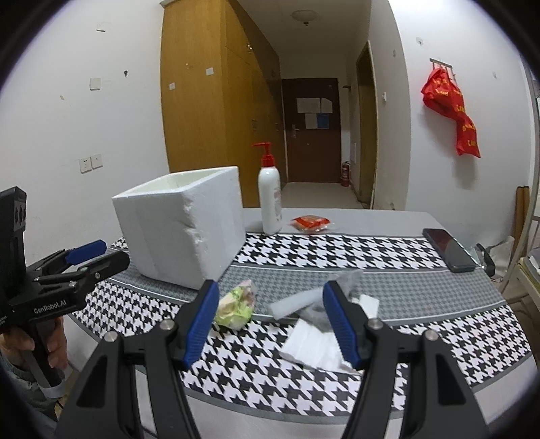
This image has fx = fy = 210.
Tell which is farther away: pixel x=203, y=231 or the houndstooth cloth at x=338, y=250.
houndstooth cloth at x=338, y=250

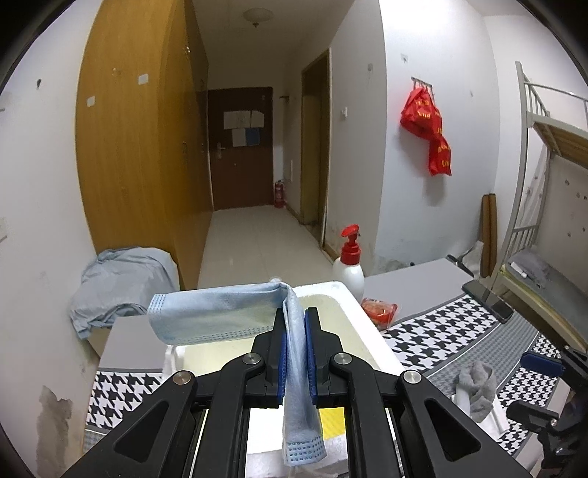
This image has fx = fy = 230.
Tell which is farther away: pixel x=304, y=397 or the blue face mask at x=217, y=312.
blue face mask at x=217, y=312

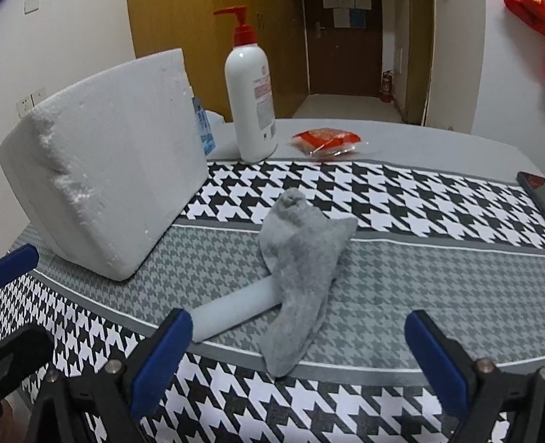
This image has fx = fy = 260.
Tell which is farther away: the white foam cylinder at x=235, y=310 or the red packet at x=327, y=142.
red packet

